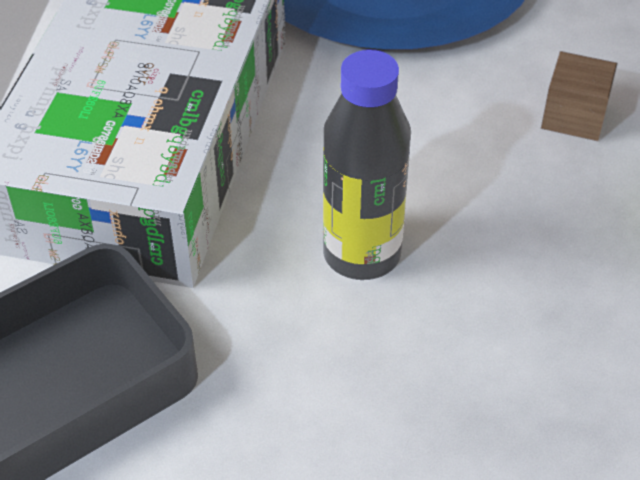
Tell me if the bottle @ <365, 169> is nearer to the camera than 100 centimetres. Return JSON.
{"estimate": true}

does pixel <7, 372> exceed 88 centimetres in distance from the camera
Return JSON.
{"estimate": false}

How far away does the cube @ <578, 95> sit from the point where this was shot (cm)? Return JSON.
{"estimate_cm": 74}

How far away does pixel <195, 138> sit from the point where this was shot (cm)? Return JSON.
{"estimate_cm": 67}

